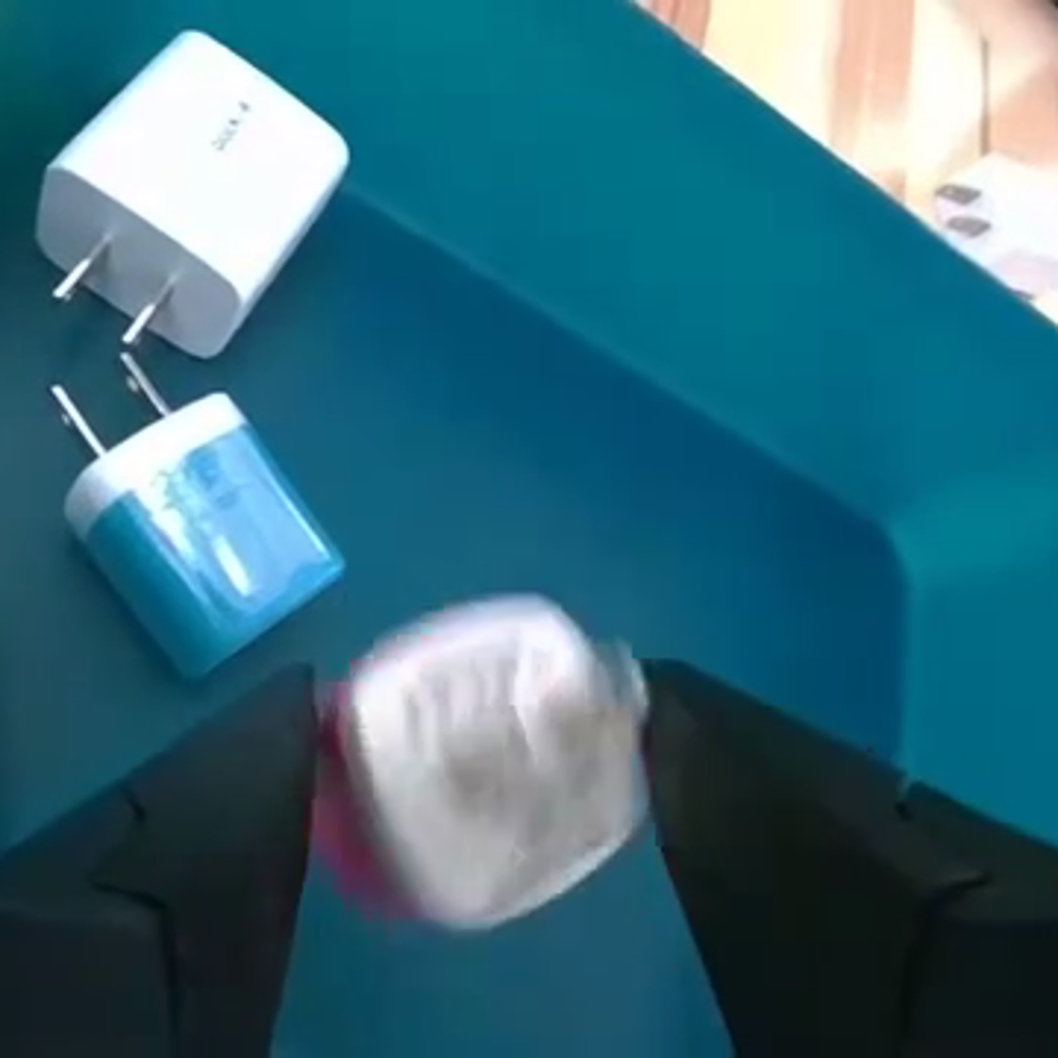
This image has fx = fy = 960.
Jaw opening for the white power adapter at x=192, y=180, in inches?
=> It's about 1.5 inches across.
How far into the scene is the white power adapter at x=192, y=180, counting from the camera, in inches?
=> 6.2 inches from the camera.
